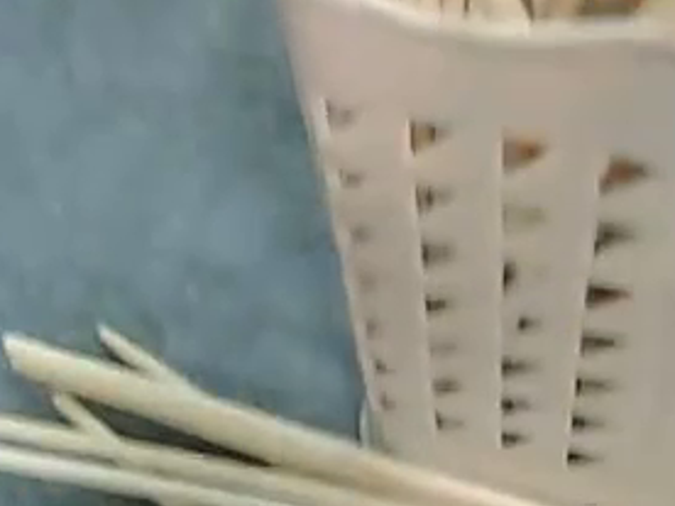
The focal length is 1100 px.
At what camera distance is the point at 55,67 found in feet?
1.310

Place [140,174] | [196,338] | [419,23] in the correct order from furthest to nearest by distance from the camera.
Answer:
[140,174] > [196,338] > [419,23]

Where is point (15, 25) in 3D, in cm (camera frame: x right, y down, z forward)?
(-11.8, -8.3, 41.6)

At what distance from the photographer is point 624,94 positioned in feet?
0.515

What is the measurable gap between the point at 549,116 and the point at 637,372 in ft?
0.216

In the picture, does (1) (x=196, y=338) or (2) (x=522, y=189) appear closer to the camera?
(2) (x=522, y=189)

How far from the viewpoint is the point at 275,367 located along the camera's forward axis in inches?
12.14

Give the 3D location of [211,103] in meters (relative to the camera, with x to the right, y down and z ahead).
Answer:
(-0.043, -0.050, 0.380)

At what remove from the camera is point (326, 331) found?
31.4 centimetres

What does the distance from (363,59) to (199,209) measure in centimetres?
18.5

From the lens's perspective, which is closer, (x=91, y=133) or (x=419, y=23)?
(x=419, y=23)

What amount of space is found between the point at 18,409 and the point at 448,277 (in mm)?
155

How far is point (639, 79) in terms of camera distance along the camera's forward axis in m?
0.154

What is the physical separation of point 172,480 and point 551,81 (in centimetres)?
16.4

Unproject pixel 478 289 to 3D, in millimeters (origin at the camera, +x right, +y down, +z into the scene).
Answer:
(26, 7, 206)

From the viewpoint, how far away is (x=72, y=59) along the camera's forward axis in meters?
0.401

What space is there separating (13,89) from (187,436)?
0.526 feet

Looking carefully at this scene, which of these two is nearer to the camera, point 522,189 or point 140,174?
point 522,189

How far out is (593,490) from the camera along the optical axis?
9.86 inches

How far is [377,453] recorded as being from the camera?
27.9cm

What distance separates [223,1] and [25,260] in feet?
0.426

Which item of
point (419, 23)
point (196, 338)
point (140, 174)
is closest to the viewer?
point (419, 23)

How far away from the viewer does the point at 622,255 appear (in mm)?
184
